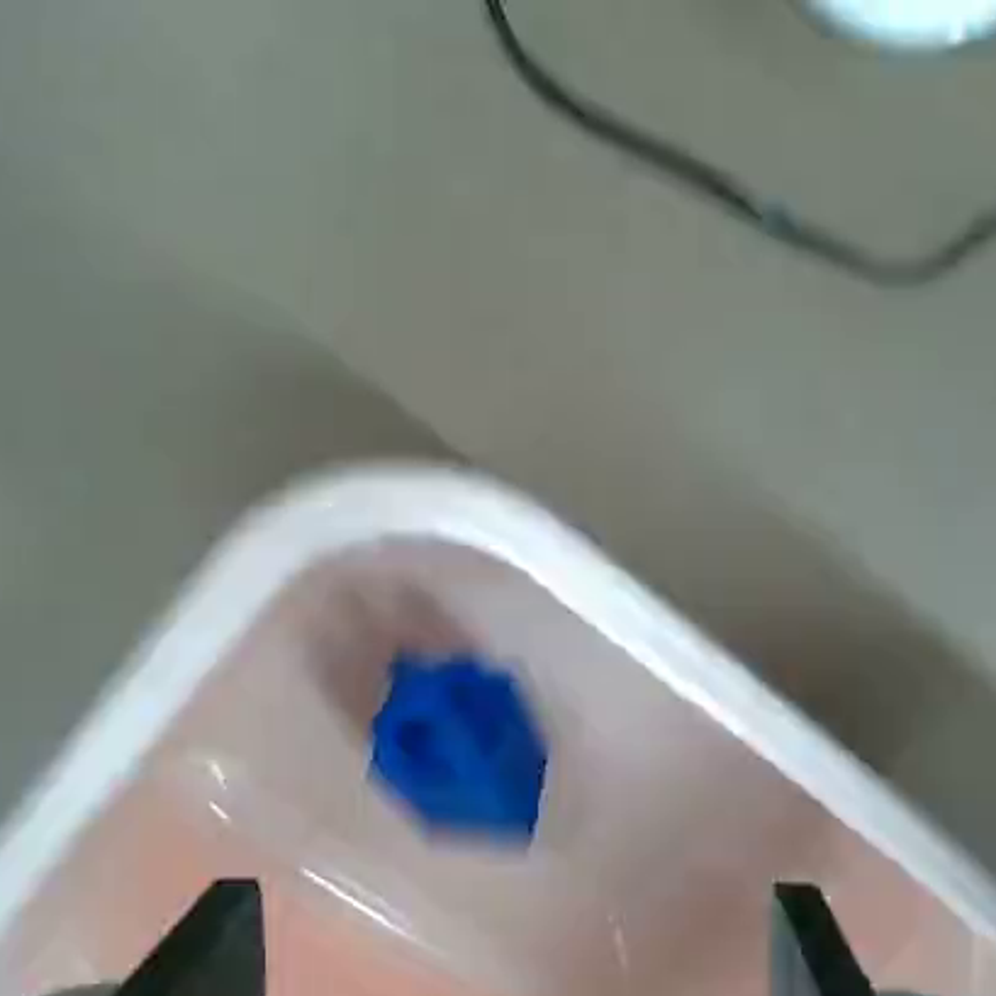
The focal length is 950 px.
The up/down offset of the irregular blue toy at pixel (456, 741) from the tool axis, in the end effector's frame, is 0.03 m down.
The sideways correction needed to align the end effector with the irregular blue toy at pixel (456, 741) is 0.04 m left.
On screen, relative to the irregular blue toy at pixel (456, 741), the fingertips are lower.
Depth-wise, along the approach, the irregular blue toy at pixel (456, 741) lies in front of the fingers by 0.19 m.
